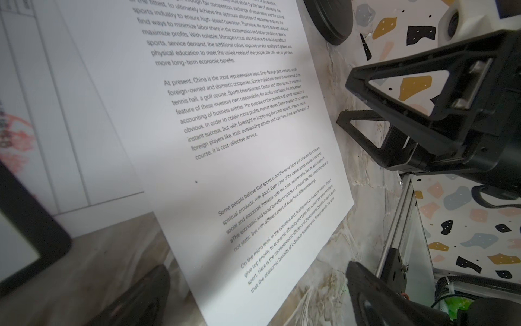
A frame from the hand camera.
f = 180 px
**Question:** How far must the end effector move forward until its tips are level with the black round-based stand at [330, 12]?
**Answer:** 8.5 in

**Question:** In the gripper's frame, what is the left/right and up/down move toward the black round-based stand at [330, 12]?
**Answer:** right by 3.6 in, up by 5.9 in

